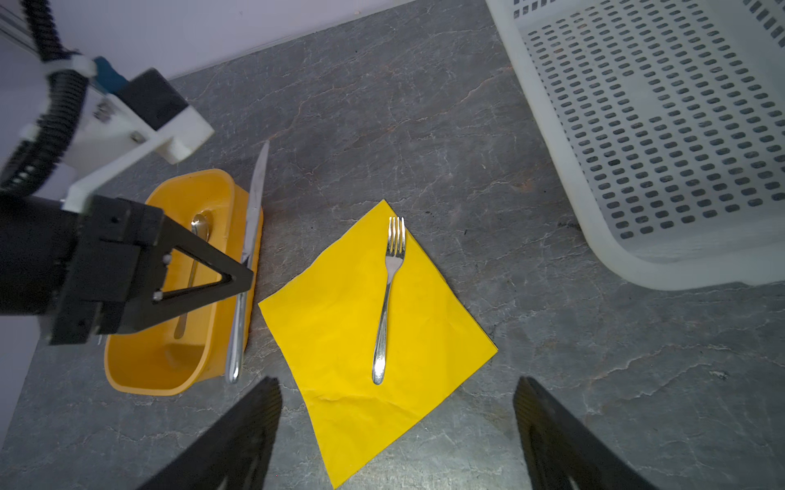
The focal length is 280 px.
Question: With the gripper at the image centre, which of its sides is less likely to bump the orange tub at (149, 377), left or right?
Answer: Right

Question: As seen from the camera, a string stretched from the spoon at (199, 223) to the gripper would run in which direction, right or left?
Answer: Right

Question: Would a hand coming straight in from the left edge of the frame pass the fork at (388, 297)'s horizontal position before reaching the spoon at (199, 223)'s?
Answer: No

